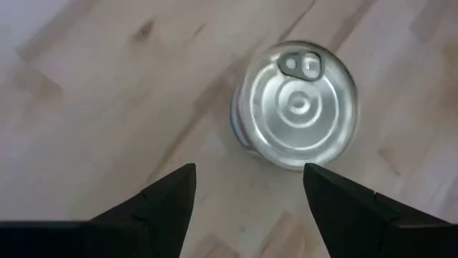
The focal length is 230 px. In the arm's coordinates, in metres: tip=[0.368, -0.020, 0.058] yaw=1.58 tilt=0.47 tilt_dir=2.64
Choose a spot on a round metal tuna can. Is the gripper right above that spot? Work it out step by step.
Round metal tuna can: pixel (295, 112)
Going straight down, the gripper lands at: (222, 161)
Gap right in the picture ≈ 0.040 m
Gap up in the picture ≈ 0.034 m
Picture right, in the arm's axes = (cos(yaw), sin(yaw)) = (cos(1.58), sin(1.58)) = (-0.009, 1.000)
Picture up, in the arm's axes = (-sin(yaw), cos(yaw)) = (-1.000, -0.009)
Move = gap right × picture right + gap up × picture up = 0.040 × (-0.009, 1.000) + 0.034 × (-1.000, -0.009) = (-0.034, 0.040) m
Target = tip + move = (0.368, -0.020) + (-0.034, 0.040) = (0.334, 0.020) m
Distance to move = √((-0.034)² + 0.040²) = 0.052 m
Lined up (within 0.02 m)? 0.052 ≥ 0.02, so no
